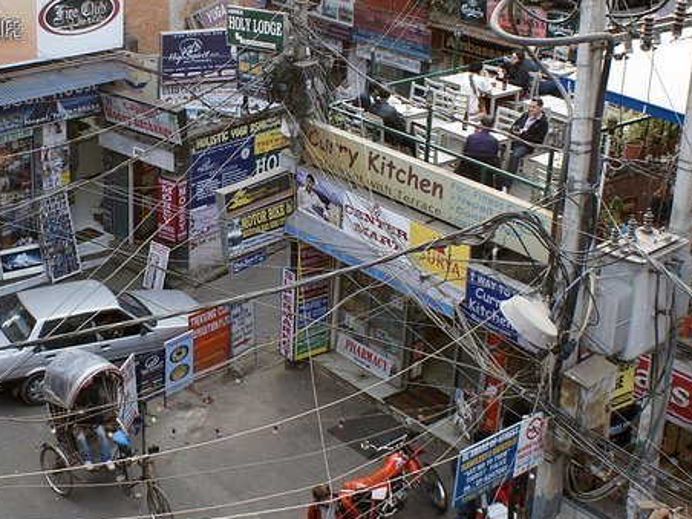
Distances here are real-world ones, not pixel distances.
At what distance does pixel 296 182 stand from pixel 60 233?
19.8 ft

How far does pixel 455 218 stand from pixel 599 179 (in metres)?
5.25

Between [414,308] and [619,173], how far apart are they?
3665mm

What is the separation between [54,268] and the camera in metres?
22.2

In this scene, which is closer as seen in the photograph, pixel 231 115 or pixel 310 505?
pixel 310 505

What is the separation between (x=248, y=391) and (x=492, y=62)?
6.73m

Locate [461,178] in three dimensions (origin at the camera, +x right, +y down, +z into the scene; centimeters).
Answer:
(150, -107, 1605)

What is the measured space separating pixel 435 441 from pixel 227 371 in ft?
12.0

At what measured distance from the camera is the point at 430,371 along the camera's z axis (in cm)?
1922

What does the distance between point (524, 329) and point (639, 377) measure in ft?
14.4

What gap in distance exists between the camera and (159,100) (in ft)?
71.6

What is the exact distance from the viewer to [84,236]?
938 inches

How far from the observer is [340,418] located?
19.0 m

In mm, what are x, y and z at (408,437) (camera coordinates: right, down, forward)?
(868, 2553, 17774)

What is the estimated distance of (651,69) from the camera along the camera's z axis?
15.3m

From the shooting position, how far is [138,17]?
79.5 feet

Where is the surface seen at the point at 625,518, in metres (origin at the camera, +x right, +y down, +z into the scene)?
(3.18, 2.96, 14.52)

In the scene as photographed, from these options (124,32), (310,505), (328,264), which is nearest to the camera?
(310,505)

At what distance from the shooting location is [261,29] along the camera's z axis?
18407 millimetres

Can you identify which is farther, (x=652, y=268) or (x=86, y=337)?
(x=86, y=337)

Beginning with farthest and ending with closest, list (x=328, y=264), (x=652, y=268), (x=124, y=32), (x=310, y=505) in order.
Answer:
(x=124, y=32) → (x=328, y=264) → (x=310, y=505) → (x=652, y=268)

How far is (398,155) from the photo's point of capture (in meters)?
16.8

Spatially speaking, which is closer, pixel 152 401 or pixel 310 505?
pixel 310 505
